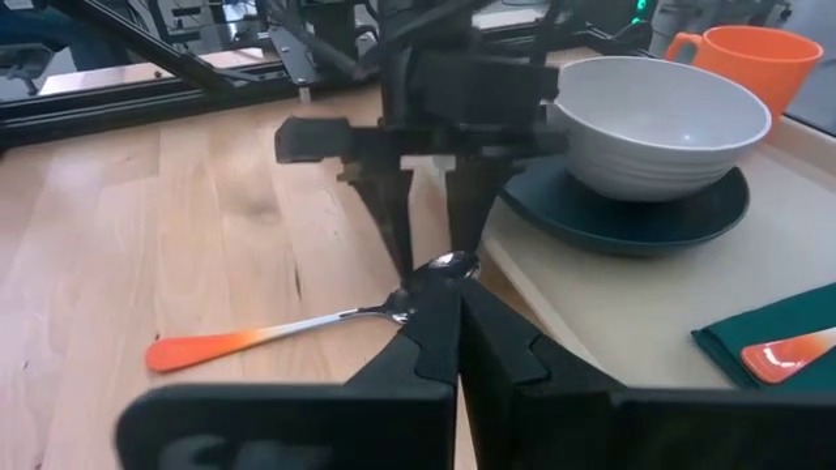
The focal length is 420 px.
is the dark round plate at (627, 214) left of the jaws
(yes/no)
No
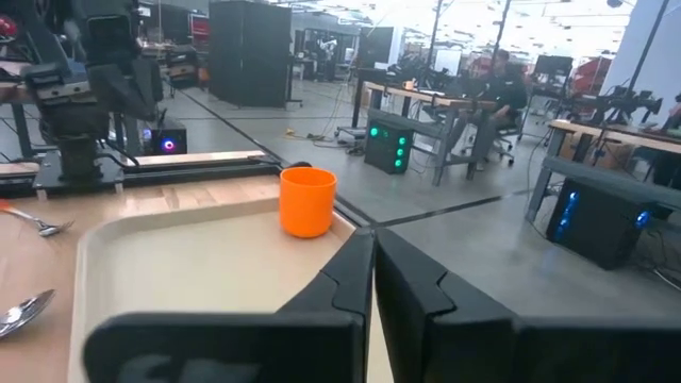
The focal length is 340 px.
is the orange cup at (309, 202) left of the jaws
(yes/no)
Yes
